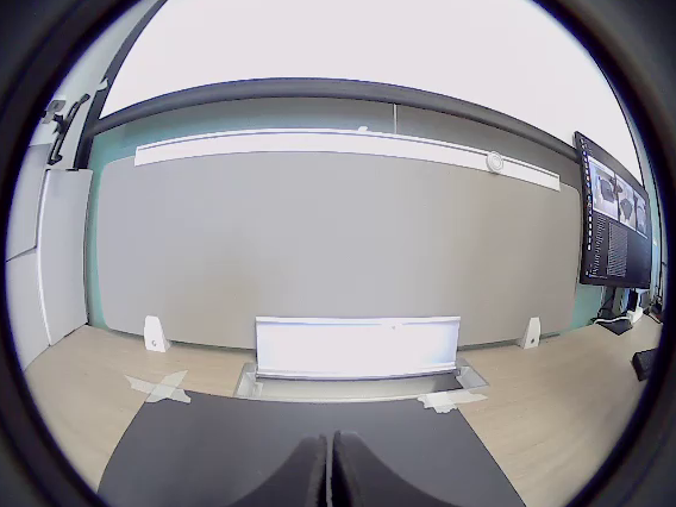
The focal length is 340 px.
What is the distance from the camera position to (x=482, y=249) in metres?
0.497

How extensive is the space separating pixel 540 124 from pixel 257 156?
543 millimetres

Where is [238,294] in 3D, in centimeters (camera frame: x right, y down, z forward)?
(-14.7, 6.0, 48.2)

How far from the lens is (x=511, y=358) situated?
491 millimetres

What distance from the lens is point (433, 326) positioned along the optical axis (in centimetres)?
49.7

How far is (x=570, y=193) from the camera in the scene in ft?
1.632

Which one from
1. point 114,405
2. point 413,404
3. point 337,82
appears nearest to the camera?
point 114,405

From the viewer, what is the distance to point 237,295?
0.482 m

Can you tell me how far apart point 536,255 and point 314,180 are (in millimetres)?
407

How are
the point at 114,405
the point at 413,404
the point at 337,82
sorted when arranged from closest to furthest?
the point at 114,405 → the point at 413,404 → the point at 337,82

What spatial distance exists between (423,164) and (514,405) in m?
0.376

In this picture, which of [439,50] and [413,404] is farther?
[439,50]

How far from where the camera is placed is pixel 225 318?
0.486 meters

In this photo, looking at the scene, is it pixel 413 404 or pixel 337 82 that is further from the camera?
pixel 337 82

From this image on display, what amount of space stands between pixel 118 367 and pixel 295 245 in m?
0.356

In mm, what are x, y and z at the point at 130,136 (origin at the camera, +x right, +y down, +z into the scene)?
(-395, -230, 455)

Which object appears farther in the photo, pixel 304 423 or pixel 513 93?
pixel 513 93

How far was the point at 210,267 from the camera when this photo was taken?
0.474 m

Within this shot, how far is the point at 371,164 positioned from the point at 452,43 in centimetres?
33.2

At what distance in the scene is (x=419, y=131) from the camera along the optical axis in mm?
477

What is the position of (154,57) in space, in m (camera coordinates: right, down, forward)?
(-0.387, -0.422, 0.419)

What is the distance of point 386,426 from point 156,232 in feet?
1.420

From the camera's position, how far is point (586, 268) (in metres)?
0.496
